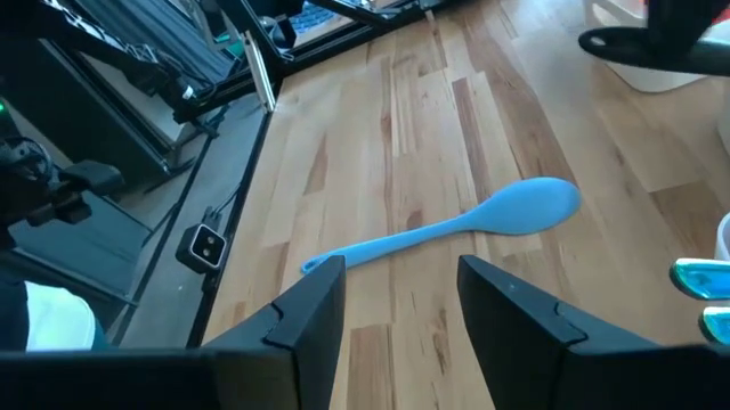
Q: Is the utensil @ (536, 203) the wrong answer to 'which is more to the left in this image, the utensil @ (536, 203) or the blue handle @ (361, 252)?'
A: yes
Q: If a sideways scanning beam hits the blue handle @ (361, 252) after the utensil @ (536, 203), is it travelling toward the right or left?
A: left
